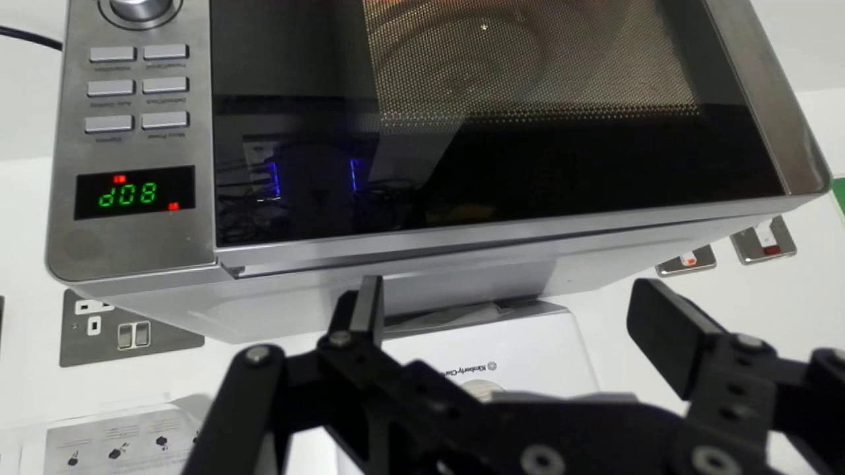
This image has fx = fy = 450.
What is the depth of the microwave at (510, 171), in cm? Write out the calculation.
Real size ≈ 43.5 cm
Edges: (53, 171), (828, 171)
Apparent size = 828 - 53 = 775 px
Depth = focal length * real size / apparent size = 450 * 43.5 / 775 = 25.3 cm
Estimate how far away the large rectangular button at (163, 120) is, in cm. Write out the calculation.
Real size ≈ 2.4 cm
Edges: (141, 122), (188, 119)
Apparent size = sqrt((188 - 141)^2 + (122 - 119)^2) = 47 px
Depth = focal length * real size / apparent size = 450 * 2.4 / 47 = 23.0 cm
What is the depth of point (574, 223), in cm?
25.1
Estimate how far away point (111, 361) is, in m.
0.488
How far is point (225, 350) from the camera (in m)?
0.503
